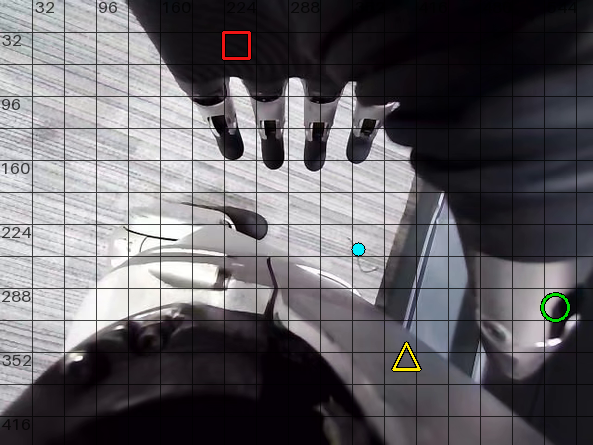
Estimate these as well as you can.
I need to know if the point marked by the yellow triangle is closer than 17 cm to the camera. yes
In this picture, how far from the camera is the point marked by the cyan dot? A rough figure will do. 64 cm
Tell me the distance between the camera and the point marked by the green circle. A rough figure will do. 8 cm
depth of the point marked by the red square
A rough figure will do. 7 cm
